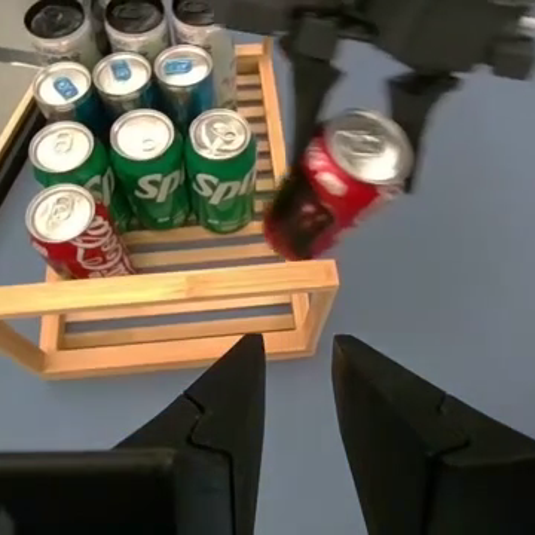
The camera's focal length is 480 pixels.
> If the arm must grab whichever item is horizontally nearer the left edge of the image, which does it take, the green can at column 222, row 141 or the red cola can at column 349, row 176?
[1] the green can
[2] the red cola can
1
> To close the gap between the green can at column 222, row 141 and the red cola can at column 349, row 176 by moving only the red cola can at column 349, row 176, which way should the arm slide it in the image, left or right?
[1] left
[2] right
1
